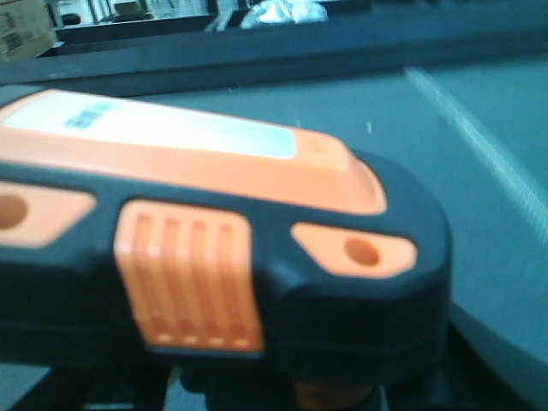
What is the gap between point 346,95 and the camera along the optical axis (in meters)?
0.64

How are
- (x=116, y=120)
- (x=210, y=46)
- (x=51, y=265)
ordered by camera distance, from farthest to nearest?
(x=210, y=46) → (x=116, y=120) → (x=51, y=265)

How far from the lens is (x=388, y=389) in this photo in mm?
81

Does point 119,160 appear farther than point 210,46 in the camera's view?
No

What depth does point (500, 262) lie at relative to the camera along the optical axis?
0.31 m

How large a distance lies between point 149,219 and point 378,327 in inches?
1.48

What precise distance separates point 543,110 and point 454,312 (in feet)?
1.81

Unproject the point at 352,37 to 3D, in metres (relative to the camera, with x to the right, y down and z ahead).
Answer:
(0.128, -0.245, 0.681)

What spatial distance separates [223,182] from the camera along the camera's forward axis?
0.07 meters

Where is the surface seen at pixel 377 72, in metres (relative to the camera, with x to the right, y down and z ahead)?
(0.175, -0.198, 0.711)

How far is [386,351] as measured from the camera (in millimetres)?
66

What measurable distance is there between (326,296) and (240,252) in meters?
0.01

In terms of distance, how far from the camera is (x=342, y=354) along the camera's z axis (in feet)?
0.21

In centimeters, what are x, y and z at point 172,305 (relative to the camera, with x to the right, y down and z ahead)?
(-1.5, 1.7, 6.5)

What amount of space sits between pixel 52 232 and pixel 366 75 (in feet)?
2.30

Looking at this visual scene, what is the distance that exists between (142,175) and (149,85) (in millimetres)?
695

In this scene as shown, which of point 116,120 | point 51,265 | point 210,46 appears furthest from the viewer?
point 210,46

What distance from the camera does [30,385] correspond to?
272 millimetres

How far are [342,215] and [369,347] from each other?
2.1 centimetres

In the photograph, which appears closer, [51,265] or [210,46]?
[51,265]

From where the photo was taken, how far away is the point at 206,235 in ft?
0.21

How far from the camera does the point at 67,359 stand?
6.5cm

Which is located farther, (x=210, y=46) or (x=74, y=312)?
(x=210, y=46)
